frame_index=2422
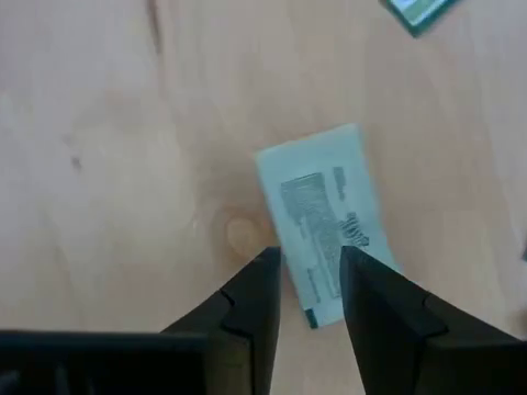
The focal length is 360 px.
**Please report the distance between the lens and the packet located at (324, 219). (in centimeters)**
Roughly 11.8 centimetres.

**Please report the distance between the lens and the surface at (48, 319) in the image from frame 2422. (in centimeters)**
Roughly 11.3 centimetres.

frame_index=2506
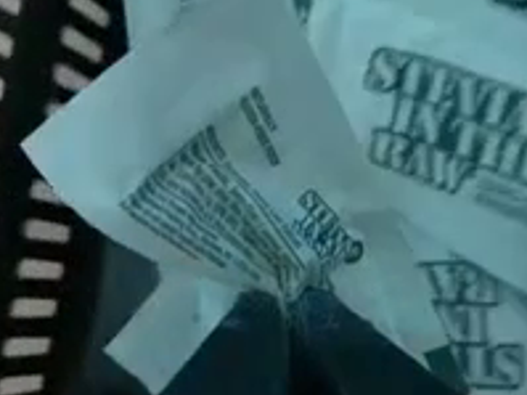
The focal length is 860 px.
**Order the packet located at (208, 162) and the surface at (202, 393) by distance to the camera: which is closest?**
The surface at (202, 393).

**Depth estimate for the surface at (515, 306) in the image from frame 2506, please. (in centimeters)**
Roughly 11.7 centimetres.

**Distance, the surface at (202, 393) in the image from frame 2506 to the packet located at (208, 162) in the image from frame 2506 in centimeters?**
Roughly 3.9 centimetres.

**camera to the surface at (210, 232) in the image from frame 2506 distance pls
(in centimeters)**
Roughly 10.9 centimetres.

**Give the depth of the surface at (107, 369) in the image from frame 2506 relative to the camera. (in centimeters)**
Roughly 16.0 centimetres.

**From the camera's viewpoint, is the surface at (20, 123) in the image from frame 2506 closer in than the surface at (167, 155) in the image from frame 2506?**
No.

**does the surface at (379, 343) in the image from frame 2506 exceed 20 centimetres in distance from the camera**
No.

